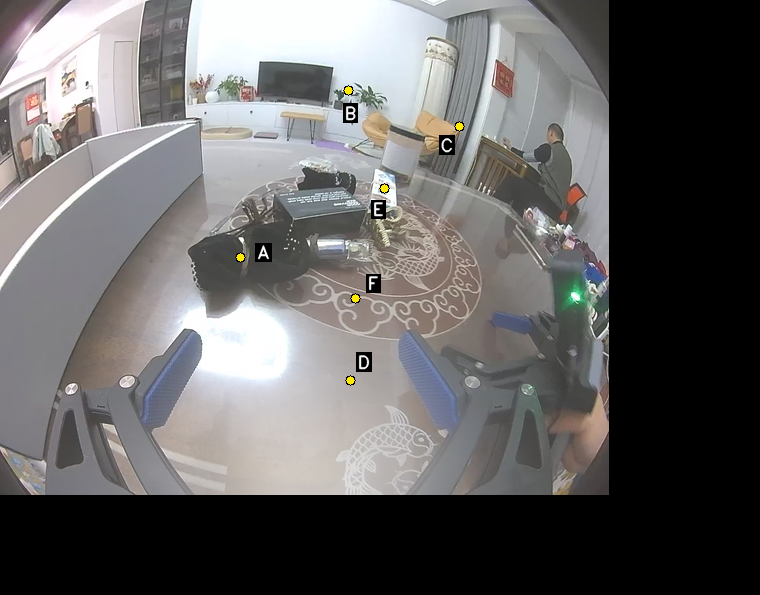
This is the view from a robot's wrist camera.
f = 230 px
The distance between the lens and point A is 0.201 m.
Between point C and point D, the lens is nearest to point D.
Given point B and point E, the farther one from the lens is point B.
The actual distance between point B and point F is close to 2.927 m.
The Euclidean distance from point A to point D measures 0.139 m.
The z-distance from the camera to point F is 0.224 m.
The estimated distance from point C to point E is 2.549 m.
